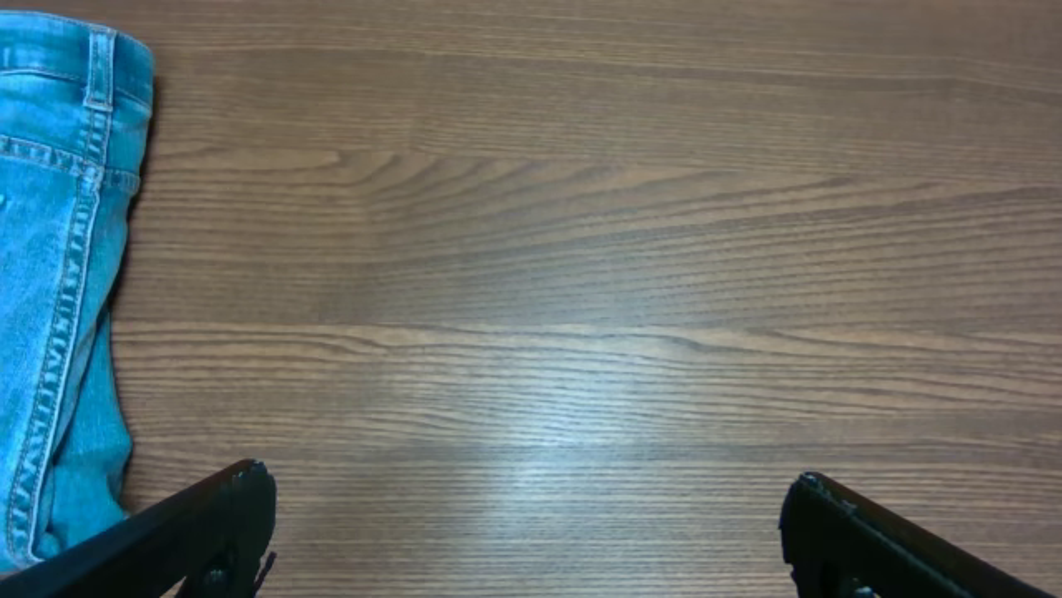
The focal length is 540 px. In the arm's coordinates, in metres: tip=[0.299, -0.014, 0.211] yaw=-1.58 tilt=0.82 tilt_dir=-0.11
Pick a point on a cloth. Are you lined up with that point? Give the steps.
Cloth: pixel (75, 67)
Spot straight below the gripper: (486, 497)
Error right in the image ≈ -0.247 m
Error up in the image ≈ 0.227 m
Image right, in the arm's axes = (cos(yaw), sin(yaw)) = (cos(-1.58), sin(-1.58)) = (-0.009, -1.000)
Image up, in the arm's axes = (-sin(yaw), cos(yaw)) = (1.000, -0.009)
Move = error right × image right + error up × image up = -0.247 × (-0.009, -1.000) + 0.227 × (1.000, -0.009) = (0.229, 0.245) m
New position = tip + move = (0.299, -0.014) + (0.229, 0.245) = (0.528, 0.231) m
Distance to move = √(0.229² + 0.245²) = 0.335 m
Lined up (within 0.02 m)? 0.335 ≥ 0.02, so no
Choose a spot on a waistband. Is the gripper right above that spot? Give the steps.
Waistband: pixel (42, 39)
Spot straight below the gripper: (486, 497)
Error right in the image ≈ -0.261 m
Error up in the image ≈ 0.237 m
Image right, in the arm's axes = (cos(yaw), sin(yaw)) = (cos(-1.58), sin(-1.58)) = (-0.009, -1.000)
Image up, in the arm's axes = (-sin(yaw), cos(yaw)) = (1.000, -0.009)
Move = error right × image right + error up × image up = -0.261 × (-0.009, -1.000) + 0.237 × (1.000, -0.009) = (0.239, 0.259) m
New position = tip + move = (0.299, -0.014) + (0.239, 0.259) = (0.538, 0.245) m
Distance to move = √(0.239² + 0.259²) = 0.352 m
Lined up (within 0.02 m)? 0.352 ≥ 0.02, so no
